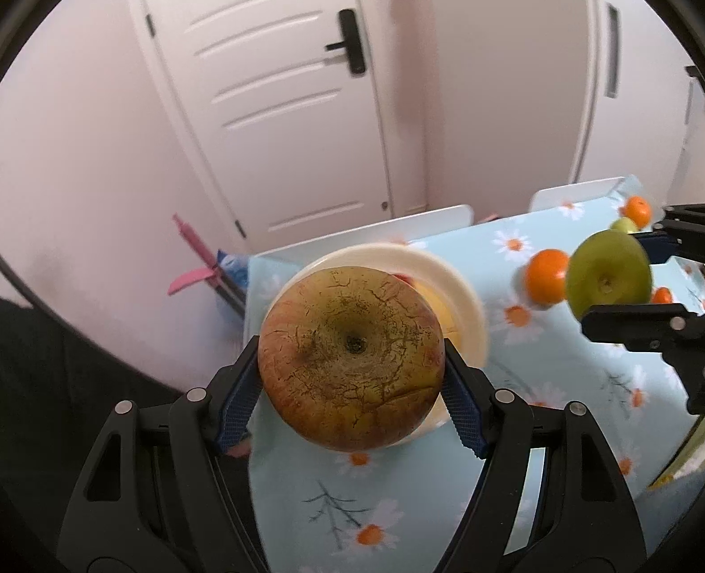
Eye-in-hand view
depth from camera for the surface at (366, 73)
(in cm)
About 80 cm from the camera.
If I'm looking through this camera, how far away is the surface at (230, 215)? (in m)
1.19 m from the camera.
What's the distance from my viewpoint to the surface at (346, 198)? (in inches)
Somewhere near 49 in.
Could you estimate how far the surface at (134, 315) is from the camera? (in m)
Its depth is about 0.54 m.
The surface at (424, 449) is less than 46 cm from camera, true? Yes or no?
Yes.
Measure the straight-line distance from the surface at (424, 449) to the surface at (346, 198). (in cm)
Approximately 120 cm.
